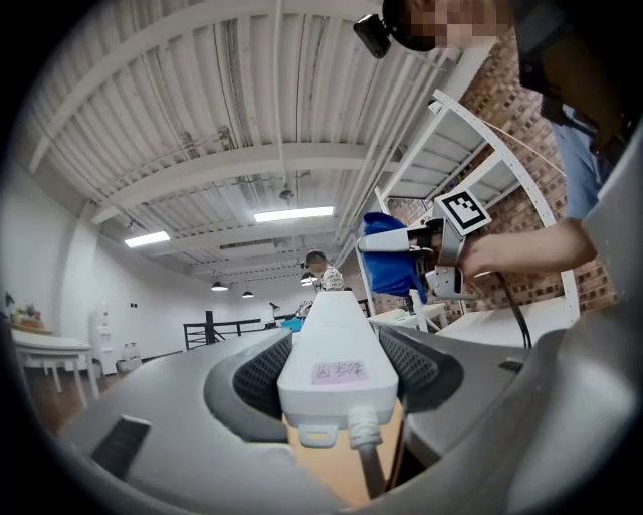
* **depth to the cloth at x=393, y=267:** 20 cm.
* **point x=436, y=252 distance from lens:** 18 cm.
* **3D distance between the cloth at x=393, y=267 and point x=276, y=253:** 397 cm.
